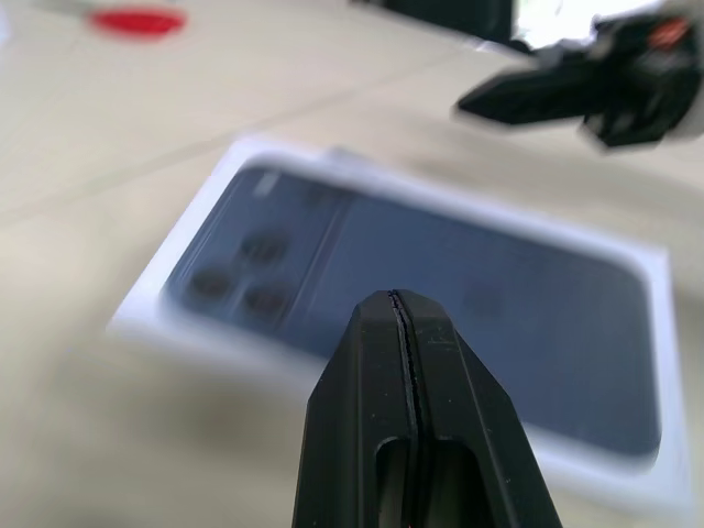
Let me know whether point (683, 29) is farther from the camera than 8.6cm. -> yes
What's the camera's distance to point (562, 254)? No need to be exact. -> around 15cm
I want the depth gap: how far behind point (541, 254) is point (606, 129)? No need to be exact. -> around 8cm
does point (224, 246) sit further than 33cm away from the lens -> no
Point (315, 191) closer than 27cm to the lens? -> yes
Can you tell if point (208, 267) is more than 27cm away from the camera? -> no
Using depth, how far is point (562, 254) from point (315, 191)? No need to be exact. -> around 9cm
